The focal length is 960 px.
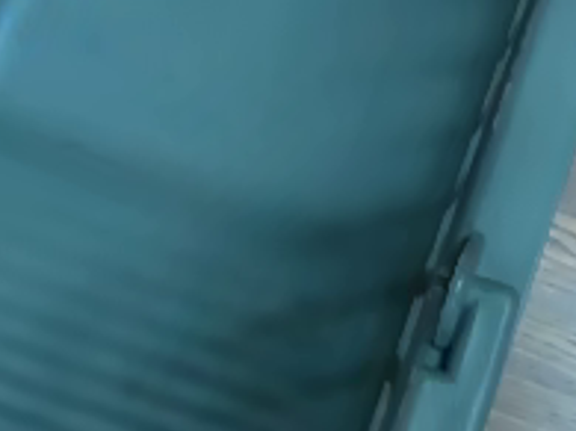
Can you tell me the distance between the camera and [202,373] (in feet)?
1.434

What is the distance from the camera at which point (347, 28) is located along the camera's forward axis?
447 millimetres

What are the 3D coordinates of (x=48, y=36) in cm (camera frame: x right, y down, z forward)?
(-10.5, -8.2, 47.2)

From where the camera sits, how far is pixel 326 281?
43.3 cm

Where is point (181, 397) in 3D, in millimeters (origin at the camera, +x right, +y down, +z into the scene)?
(-43, 79, 437)

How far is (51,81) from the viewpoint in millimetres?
469

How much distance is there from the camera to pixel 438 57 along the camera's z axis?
0.438 meters

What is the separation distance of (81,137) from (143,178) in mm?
34

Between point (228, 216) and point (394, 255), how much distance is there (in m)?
0.076

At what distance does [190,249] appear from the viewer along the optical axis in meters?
0.446

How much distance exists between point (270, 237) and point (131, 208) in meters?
0.063

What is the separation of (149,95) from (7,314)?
11.4 centimetres

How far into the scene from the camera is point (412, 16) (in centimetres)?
44.3

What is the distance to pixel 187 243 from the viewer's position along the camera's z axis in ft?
1.466

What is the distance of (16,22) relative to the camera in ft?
1.559

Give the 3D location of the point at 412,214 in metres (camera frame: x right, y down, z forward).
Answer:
(0.056, -0.001, 0.430)

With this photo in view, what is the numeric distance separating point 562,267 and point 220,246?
156 mm

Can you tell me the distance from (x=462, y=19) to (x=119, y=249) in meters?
0.186
